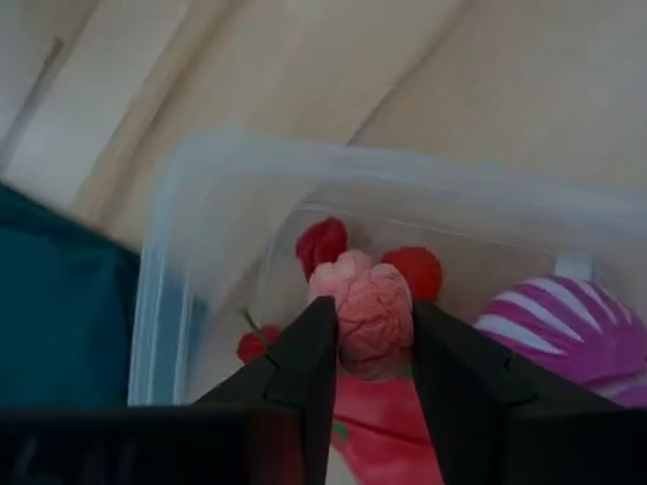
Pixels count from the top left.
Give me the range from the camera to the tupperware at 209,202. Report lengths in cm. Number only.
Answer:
19.4
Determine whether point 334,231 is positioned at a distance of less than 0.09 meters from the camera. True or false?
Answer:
false
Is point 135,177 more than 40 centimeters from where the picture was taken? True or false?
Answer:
false
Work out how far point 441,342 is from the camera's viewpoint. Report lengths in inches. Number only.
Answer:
3.1
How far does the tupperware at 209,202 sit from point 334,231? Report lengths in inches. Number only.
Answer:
2.4
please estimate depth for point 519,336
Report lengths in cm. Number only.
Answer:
11.6
